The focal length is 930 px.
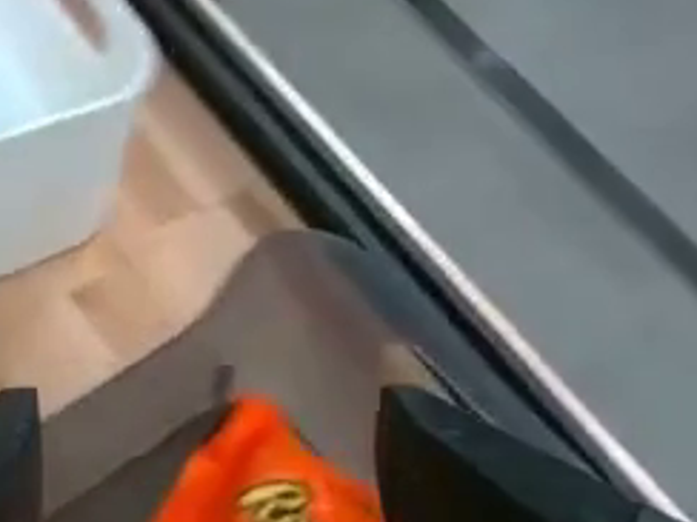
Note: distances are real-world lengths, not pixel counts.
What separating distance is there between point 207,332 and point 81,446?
5.9 cm

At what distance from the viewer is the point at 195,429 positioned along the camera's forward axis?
0.30 metres

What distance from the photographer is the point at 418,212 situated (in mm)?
1539

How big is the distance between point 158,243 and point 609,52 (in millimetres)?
1717

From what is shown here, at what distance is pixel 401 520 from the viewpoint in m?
0.10

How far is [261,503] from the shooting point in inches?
10.63

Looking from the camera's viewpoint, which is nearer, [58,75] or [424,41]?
[58,75]

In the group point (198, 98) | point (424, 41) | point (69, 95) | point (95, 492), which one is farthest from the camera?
point (424, 41)

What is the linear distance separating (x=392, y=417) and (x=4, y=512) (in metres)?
0.05

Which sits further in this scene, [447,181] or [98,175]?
[447,181]

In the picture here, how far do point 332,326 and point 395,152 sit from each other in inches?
52.86

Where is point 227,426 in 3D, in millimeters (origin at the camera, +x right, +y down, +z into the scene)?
(-37, 50, 278)

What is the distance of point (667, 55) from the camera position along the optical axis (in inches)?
77.20

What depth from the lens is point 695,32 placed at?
79.86 inches

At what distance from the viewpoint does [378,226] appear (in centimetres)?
35.2

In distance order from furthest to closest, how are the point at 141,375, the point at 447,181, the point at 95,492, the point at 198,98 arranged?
the point at 447,181, the point at 198,98, the point at 95,492, the point at 141,375

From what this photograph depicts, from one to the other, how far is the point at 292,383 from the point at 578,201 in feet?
4.68

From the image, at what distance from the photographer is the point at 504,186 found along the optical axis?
1.63 m

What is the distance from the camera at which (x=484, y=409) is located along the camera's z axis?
0.26 metres

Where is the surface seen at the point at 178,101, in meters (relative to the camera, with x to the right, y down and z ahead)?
(-0.071, -0.067, 0.383)

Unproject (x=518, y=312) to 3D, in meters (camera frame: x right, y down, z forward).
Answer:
(0.243, 0.078, 1.482)

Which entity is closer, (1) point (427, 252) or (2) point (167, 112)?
(1) point (427, 252)

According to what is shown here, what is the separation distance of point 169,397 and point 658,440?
1260mm
